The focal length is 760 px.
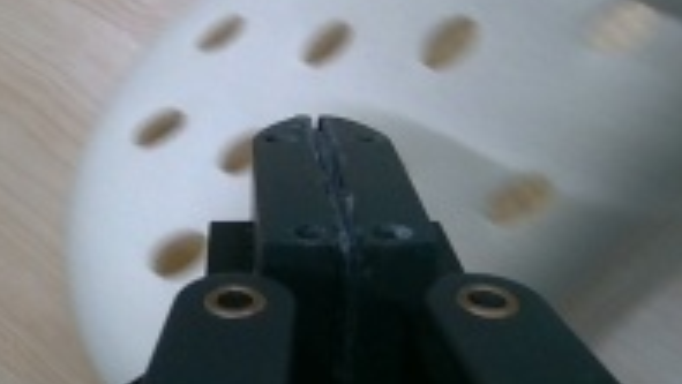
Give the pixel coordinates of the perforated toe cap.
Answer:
(337,46)

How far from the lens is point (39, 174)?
0.199 metres

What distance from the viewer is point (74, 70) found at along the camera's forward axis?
0.208m

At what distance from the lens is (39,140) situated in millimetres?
202

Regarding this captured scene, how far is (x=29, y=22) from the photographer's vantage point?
0.711 feet

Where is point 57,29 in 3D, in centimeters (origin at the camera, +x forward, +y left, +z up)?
(21.4, 8.5, 4.9)

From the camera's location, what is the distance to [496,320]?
0.240 ft

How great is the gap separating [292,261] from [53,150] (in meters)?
0.143

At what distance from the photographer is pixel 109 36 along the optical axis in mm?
211

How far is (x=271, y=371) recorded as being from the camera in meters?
0.064

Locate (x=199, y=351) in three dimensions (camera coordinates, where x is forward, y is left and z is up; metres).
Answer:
(0.066, 0.013, -0.014)

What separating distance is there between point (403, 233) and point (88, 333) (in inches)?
4.84

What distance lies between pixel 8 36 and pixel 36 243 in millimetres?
69

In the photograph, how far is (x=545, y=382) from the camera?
0.065 metres
